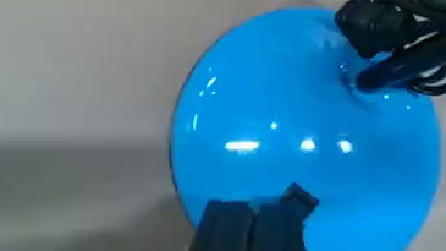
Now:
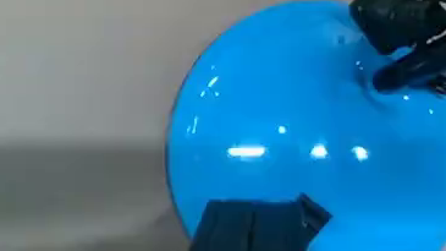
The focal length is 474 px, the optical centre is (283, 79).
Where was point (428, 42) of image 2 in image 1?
[404, 48]
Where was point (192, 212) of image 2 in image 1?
[194, 201]
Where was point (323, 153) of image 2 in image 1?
[311, 146]
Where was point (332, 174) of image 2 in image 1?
[320, 165]
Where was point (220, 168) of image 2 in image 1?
[219, 160]
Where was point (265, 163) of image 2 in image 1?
[260, 156]
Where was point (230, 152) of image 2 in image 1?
[227, 146]
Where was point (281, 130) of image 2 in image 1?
[273, 126]
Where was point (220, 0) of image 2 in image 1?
[217, 7]
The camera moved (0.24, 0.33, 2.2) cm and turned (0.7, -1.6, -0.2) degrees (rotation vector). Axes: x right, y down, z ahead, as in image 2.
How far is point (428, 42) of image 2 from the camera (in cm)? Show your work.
Match in image 1: (404, 48)
Lens distortion: small
Corrected for the turn = (404, 48) rotated by (-0.7, 1.6, 0.2) degrees = (418, 54)
Parallax in y = 54 - 42 = 12 px
Pixels from centre = 54 - 79 = -25 px
Depth = (focal length × move down - pixels from centre × move ahead) / parallax = (474 × 0.33 - (-25) × 2.2) / 12 = (156.42 - (-55)) / 12 = 211.42 / 12 = 17.6 cm
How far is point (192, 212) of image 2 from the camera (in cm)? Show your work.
Match in image 1: (194, 201)
Lens distortion: small
Corrected for the turn = (194, 201) rotated by (-0.7, 1.6, 0.2) degrees = (207, 206)
Parallax in x = 207 - 192 = 15 px
Pixels from centre = 207 - 283 = -76 px
Depth = (focal length × move right - pixels from centre × move ahead) / parallax = (474 × 0.24 - (-76) × 2.2) / 15 = (113.76 - (-167.2)) / 15 = 280.96 / 15 = 18.7 cm
